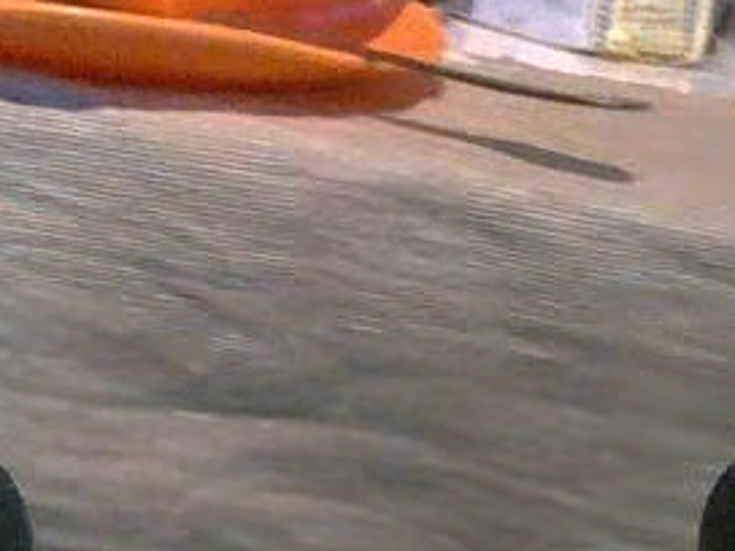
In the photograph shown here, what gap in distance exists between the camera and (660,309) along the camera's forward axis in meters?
0.263

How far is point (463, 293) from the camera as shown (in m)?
0.268

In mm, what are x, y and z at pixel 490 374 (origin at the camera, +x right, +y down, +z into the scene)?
(30, 25, 274)

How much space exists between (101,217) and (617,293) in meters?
0.126

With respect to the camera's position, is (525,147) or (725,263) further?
(525,147)

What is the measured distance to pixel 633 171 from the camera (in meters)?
0.296

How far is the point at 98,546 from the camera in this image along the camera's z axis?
0.307 m

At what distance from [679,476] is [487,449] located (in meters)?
0.048

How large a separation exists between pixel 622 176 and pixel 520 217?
0.139 ft

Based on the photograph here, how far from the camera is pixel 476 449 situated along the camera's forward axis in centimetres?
28.2

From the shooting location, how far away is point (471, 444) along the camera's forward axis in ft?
0.926

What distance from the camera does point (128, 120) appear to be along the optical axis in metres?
0.268

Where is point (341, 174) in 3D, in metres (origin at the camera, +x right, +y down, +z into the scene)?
(-0.006, -0.023, 0.264)

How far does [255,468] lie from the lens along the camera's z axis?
293 mm

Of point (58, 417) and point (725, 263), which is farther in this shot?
point (58, 417)

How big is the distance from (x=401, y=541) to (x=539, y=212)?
99mm

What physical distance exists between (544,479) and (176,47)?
0.143 meters

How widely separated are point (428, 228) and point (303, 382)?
0.052 meters

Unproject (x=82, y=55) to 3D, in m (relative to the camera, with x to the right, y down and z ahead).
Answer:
(-0.070, -0.054, 0.273)

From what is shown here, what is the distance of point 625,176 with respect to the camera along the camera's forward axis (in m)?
0.291
